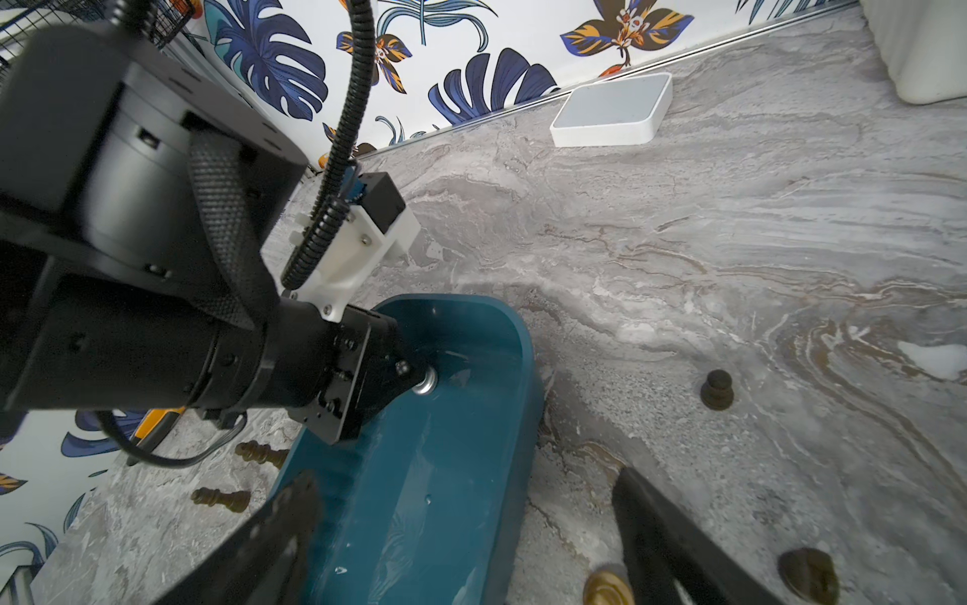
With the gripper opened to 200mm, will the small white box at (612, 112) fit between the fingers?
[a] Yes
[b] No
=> a
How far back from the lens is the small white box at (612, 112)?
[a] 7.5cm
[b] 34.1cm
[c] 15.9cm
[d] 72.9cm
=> b
